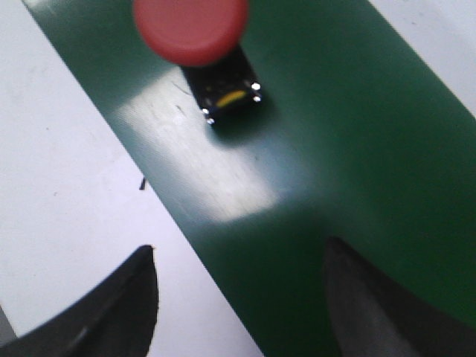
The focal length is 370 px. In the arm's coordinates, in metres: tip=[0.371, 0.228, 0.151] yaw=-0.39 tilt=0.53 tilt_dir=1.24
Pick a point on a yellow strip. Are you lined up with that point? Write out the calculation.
Yellow strip: pixel (228, 98)
Where the gripper would land: (249, 257)
Offset right in the picture ≈ -0.006 m
Offset up in the picture ≈ 0.068 m
Picture right, in the arm's axes = (cos(yaw), sin(yaw)) = (cos(-0.39), sin(-0.39)) = (0.925, -0.380)
Picture up, in the arm's axes = (-sin(yaw), cos(yaw)) = (0.380, 0.925)
Move = offset right × picture right + offset up × picture up = -0.006 × (0.925, -0.380) + 0.068 × (0.380, 0.925) = (0.020, 0.065) m
Goal = tip + move = (0.371, 0.228) + (0.020, 0.065) = (0.391, 0.293) m
Distance to move = √(0.020² + 0.065²) = 0.068 m
Lined up (within 0.02 m)? 0.068 ≥ 0.02, so no
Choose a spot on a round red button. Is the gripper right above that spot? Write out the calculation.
Round red button: pixel (192, 33)
Where the gripper would land: (249, 257)
Offset right in the picture ≈ -0.011 m
Offset up in the picture ≈ 0.061 m
Picture right, in the arm's axes = (cos(yaw), sin(yaw)) = (cos(-0.39), sin(-0.39)) = (0.925, -0.380)
Picture up, in the arm's axes = (-sin(yaw), cos(yaw)) = (0.380, 0.925)
Move = offset right × picture right + offset up × picture up = -0.011 × (0.925, -0.380) + 0.061 × (0.380, 0.925) = (0.013, 0.061) m
Goal = tip + move = (0.371, 0.228) + (0.013, 0.061) = (0.384, 0.289) m
Distance to move = √(0.013² + 0.061²) = 0.062 m
Lined up (within 0.02 m)? 0.062 ≥ 0.02, so no
